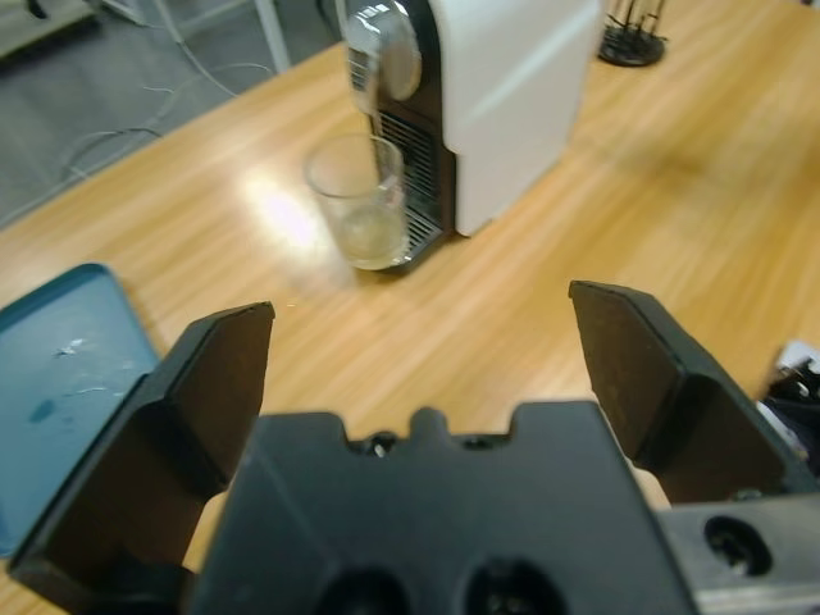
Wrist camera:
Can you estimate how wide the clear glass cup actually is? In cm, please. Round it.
approximately 6 centimeters
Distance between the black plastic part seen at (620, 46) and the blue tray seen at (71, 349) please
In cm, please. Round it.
approximately 76 centimeters
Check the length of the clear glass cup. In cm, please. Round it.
approximately 11 centimeters
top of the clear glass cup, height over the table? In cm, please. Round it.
approximately 11 centimeters
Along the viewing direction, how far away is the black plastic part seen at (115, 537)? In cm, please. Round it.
approximately 6 centimeters
